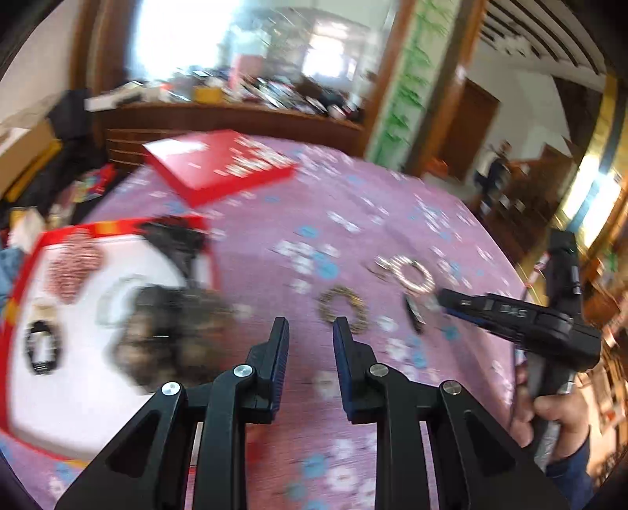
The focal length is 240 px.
[INFO] sensor-to-point <477, 328> distance (inches): 11.3
[INFO] the red lid located at <220, 165> distance to camera (inches): 14.5
[INFO] sensor-to-grey scrunchie located at <172, 329> distance (inches): 5.9
